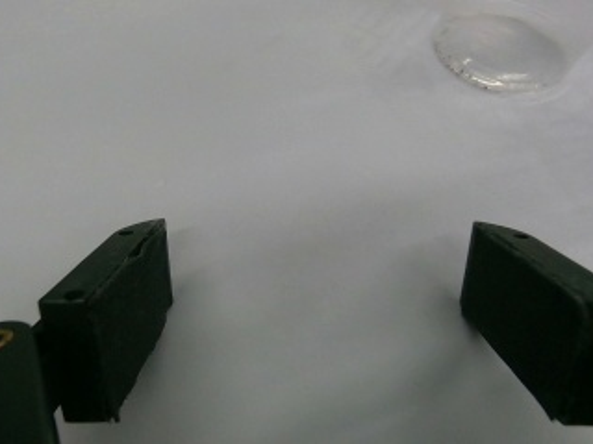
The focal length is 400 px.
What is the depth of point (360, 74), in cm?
14.9
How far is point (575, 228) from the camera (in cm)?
11.7
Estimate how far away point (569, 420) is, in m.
0.066
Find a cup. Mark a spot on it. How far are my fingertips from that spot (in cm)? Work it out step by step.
Where the fingertips would meet: pixel (312, 248), depth ≈ 11.4 cm
Cup: pixel (503, 50), depth ≈ 15.4 cm
Forward = object depth - fingertip depth = 15.4 - 11.4 = 4.0 cm
Right of the fingertips ≈ 7.7 cm
Down from the fingertips ≈ -7.4 cm
Distance = √(forward² + right² + down²) = √(4.0² + 7.7² + (-7.4)²) = 11.4 cm
